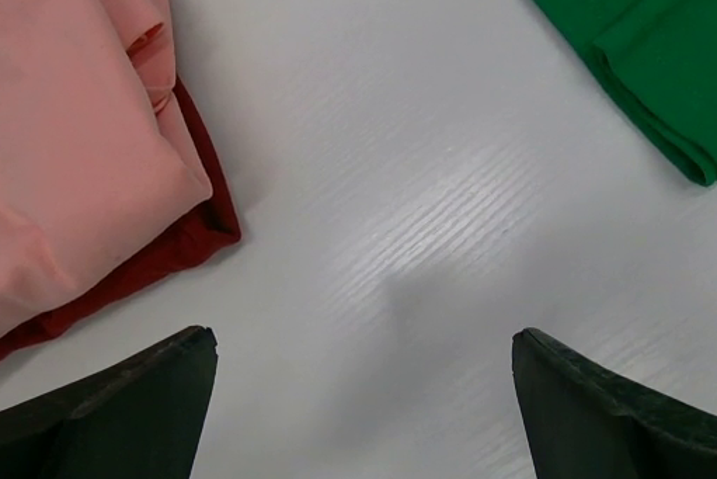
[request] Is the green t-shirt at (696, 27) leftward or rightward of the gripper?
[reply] right
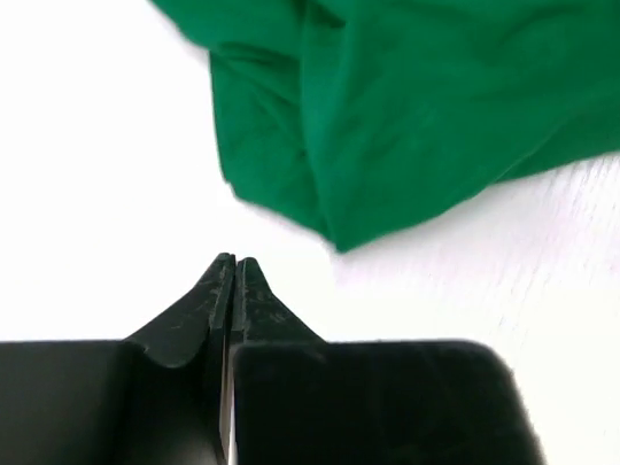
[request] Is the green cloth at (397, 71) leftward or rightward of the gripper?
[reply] right
